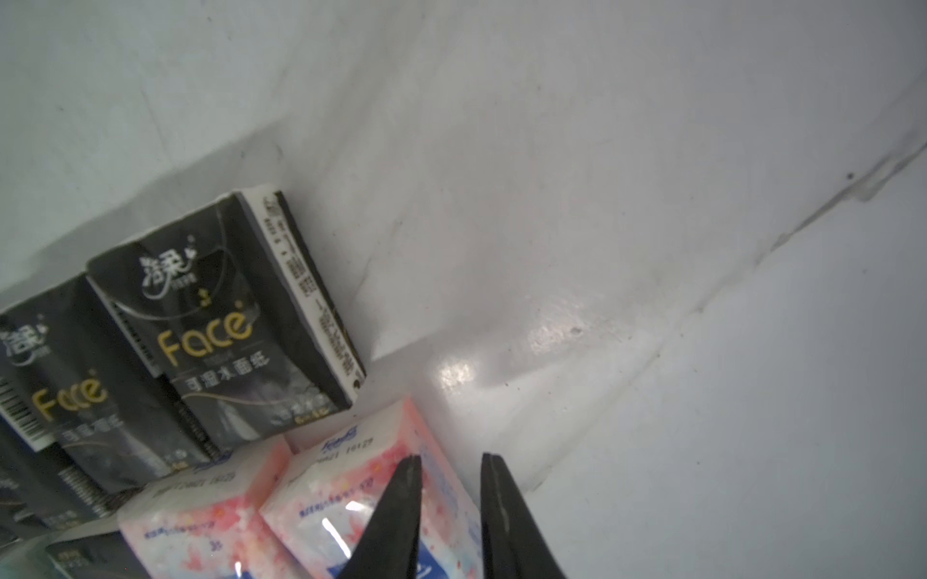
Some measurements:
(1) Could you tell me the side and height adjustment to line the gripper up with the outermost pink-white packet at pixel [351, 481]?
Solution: 3.0cm left, 0.1cm down.
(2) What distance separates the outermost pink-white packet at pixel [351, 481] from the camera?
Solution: 9.5cm.
